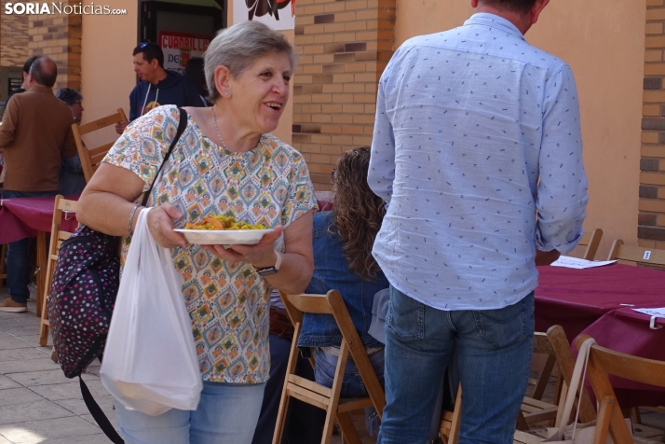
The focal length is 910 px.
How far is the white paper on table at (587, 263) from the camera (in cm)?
468.4
